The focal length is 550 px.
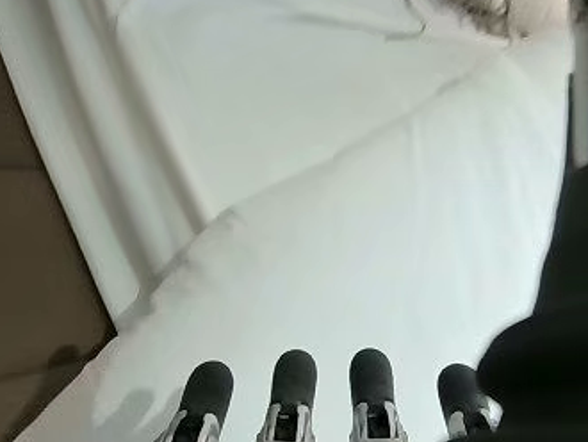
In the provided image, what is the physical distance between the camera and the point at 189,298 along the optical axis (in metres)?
0.34

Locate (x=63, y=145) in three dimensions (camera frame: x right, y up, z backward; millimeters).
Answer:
(-212, 69, -527)

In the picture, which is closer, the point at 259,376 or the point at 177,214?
the point at 259,376

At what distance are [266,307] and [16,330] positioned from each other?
24.0cm

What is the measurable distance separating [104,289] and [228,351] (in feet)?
0.71

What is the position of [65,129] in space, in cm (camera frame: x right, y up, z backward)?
(-21.0, 8.4, -52.7)

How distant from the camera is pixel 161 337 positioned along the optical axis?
32.1 centimetres

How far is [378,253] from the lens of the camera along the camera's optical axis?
374 mm

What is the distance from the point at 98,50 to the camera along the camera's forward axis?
0.50 m

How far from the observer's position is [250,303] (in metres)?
0.33

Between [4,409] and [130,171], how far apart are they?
0.668 feet

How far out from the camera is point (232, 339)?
318 mm

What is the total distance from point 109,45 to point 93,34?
0.095 ft

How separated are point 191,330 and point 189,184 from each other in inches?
5.80

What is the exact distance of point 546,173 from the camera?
50.9 centimetres

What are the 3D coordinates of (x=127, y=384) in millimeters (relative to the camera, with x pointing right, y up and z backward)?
(-91, -90, -305)

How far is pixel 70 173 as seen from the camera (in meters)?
0.52

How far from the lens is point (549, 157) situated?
1.750ft

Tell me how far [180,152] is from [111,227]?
0.337 feet
